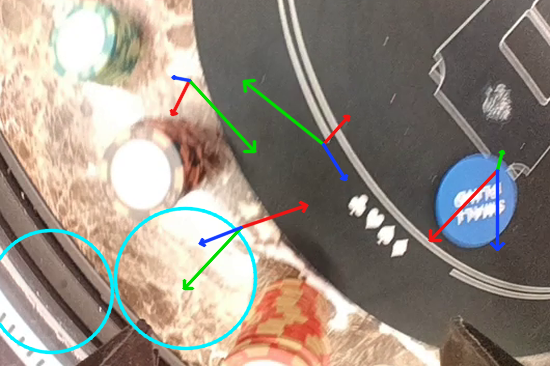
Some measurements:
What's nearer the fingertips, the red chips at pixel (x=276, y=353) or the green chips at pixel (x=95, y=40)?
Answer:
the red chips
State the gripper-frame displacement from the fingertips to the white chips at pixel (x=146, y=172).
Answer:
left: 6.3 cm, up: 2.6 cm, forward: 6.1 cm
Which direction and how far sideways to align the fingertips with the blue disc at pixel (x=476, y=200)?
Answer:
right: 9.2 cm
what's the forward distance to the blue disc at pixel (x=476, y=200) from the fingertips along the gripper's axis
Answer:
roughly 8.4 cm
